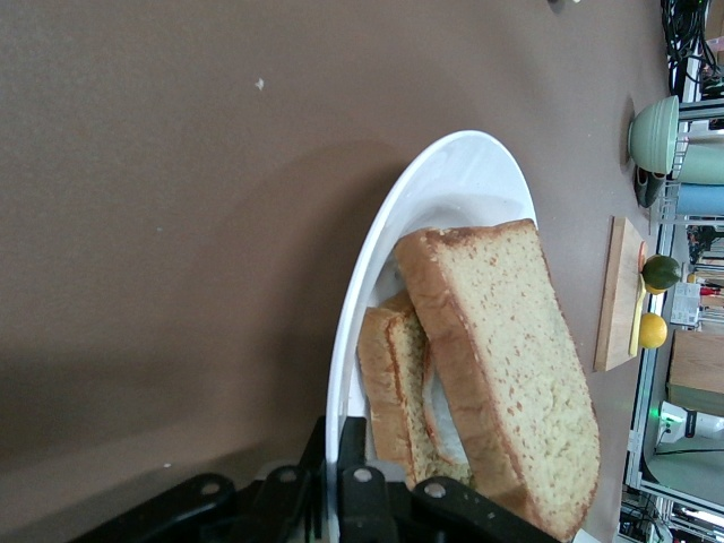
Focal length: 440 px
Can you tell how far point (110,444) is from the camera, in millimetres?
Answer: 115 millimetres
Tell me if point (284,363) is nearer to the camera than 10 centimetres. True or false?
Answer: false
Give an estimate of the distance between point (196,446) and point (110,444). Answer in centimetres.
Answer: 2.7 centimetres
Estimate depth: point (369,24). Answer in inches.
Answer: 7.1 inches
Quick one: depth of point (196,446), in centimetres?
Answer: 13.6 centimetres
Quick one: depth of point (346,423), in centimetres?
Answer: 15.1 centimetres
